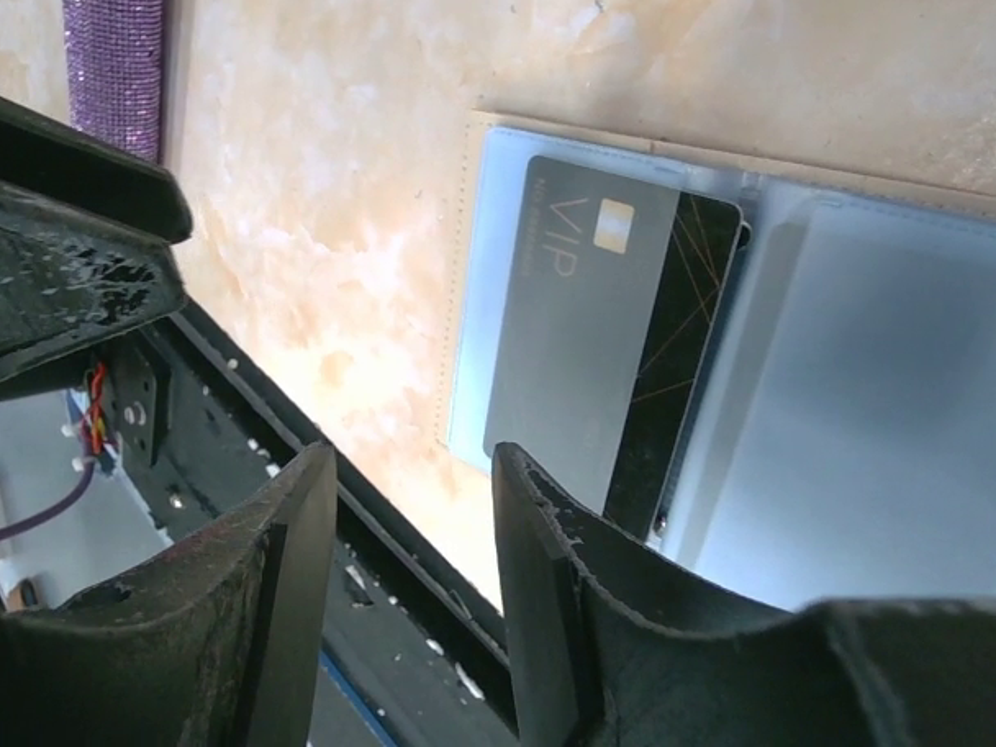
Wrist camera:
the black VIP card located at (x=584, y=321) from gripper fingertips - 56 millimeters
